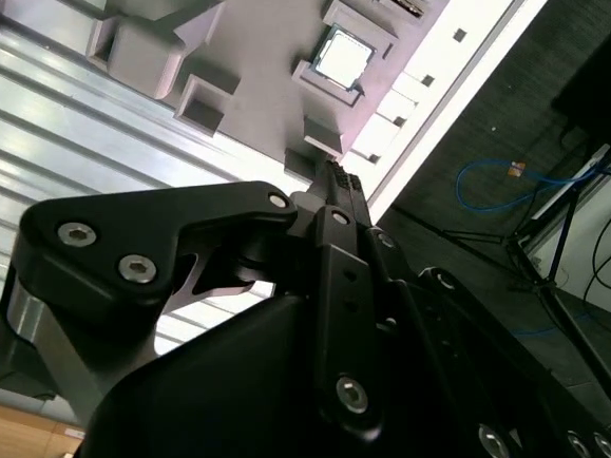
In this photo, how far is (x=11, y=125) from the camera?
0.360 m

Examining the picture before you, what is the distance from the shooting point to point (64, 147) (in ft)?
1.220

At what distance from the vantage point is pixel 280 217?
0.111 metres

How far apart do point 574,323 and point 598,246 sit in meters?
0.410

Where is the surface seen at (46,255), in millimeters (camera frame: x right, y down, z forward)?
(-43, 4, 69)

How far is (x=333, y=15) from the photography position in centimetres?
29.2

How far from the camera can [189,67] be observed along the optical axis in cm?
32.5

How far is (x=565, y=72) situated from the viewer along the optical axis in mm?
1141

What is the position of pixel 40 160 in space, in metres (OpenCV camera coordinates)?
(-0.244, -0.063, 0.380)

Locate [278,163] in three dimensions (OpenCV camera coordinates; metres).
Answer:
(-0.025, -0.060, 0.380)

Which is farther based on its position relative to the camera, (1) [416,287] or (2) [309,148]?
(2) [309,148]

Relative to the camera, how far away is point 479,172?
132.9 centimetres

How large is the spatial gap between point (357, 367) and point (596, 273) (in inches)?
64.58

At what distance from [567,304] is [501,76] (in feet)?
2.979

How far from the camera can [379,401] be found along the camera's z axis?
0.067 metres

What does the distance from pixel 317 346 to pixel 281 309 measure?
0.63 inches

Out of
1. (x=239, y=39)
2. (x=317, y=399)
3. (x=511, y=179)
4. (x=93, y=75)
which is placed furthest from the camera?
(x=511, y=179)

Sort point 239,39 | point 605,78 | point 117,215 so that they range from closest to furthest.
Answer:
1. point 117,215
2. point 239,39
3. point 605,78

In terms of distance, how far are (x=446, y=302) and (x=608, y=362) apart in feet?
7.003

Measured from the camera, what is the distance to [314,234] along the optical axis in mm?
114

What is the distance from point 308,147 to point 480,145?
107.4 cm

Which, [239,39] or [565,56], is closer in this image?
[239,39]

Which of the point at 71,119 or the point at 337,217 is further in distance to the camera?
the point at 71,119
